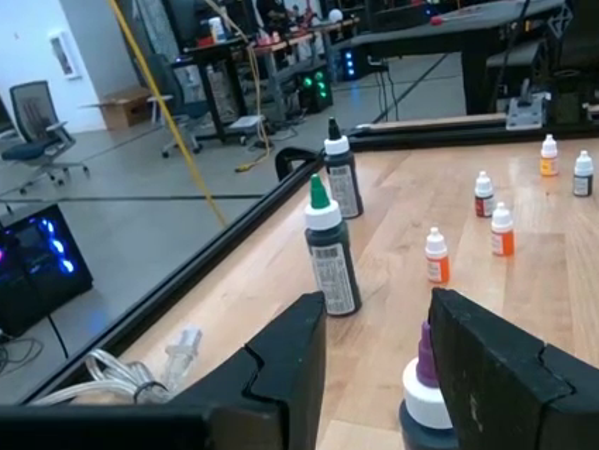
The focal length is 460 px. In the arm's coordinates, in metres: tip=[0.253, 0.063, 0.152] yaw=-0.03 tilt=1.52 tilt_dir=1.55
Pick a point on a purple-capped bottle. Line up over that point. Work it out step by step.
Purple-capped bottle: pixel (423, 387)
Spot straight below the gripper: below the picture
Gap right in the picture: about 0.016 m
Gap up in the picture: about 0.074 m
Picture right, in the arm's axes = (cos(yaw), sin(yaw)) = (cos(-0.03), sin(-0.03)) = (1.000, -0.030)
Picture up, in the arm's axes = (-sin(yaw), cos(yaw)) = (0.030, 1.000)
Move = gap right * picture right + gap up * picture up = 0.016 * (1.000, -0.030) + 0.074 * (0.030, 1.000) = (0.018, 0.074) m
Goal = tip + move = (0.253, 0.063) + (0.018, 0.074) = (0.271, 0.137) m
Distance to move = sqrt(0.018^2 + 0.074^2) = 0.076 m
Lined up before the move (within 0.02 m)? 0.076 >= 0.02, so no
